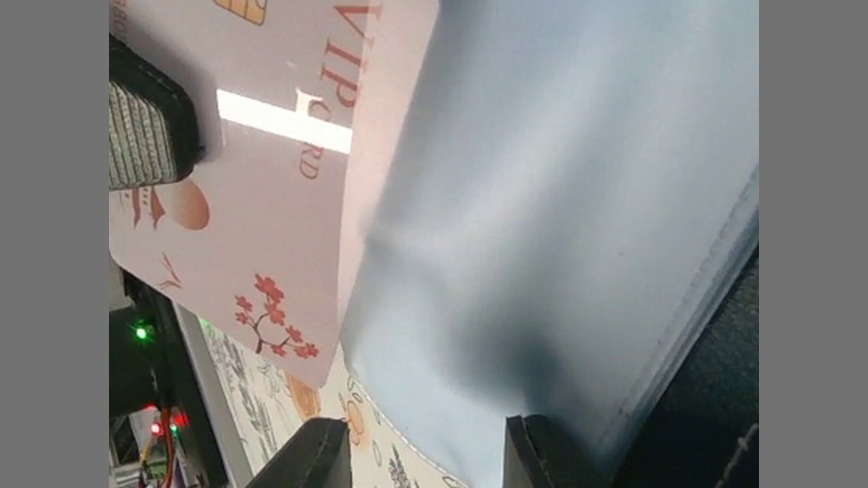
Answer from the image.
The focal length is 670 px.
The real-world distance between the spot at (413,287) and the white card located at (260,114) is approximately 35 mm.
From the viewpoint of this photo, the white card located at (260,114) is 99 mm away.
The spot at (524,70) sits 76 mm from the camera.
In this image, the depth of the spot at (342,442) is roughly 89 mm.
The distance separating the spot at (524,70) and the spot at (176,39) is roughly 54 mm.
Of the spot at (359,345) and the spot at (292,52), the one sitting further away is the spot at (359,345).
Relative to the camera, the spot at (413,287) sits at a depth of 105 mm.
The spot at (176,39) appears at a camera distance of 97 mm.
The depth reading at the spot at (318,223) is 108 mm.
